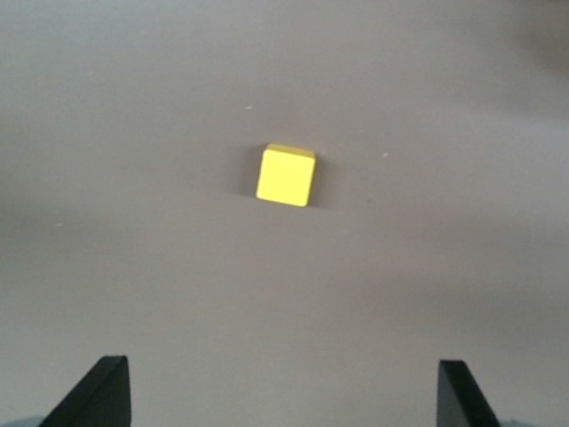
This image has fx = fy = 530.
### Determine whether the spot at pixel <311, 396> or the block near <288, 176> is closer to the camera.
block near <288, 176>

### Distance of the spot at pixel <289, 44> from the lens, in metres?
0.523

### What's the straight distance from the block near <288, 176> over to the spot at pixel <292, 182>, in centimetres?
0.8

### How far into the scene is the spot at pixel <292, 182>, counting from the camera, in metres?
0.516

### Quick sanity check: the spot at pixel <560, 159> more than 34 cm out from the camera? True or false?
True

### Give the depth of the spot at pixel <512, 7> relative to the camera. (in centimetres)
49.6

